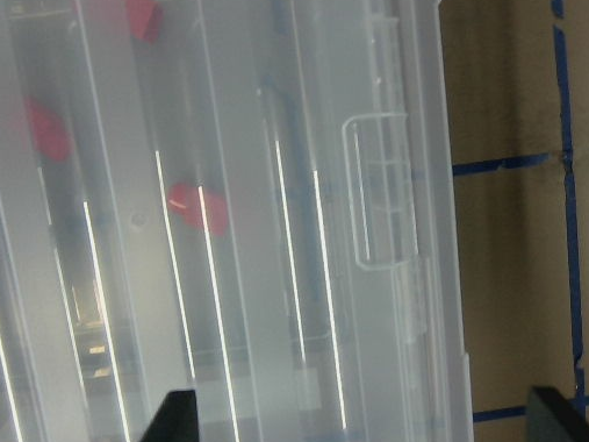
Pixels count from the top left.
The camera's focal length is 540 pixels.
1. Say which is more distant from the camera: point (421, 45) or point (479, 307).
Point (479, 307).
2. Depth to point (397, 118), please.
30.2 cm.
3. Guess how far point (554, 259) is from the lens.
48.1 cm.
4. Point (508, 56) is how far from the camera?
44.9 cm.
5. Depth reading at point (480, 257)?
48.0 cm.
6. How far off is point (514, 372) from whoever took this picture?
50.0 cm.
7. Using depth, how far is point (479, 307) from point (397, 118)?
25.7 cm.
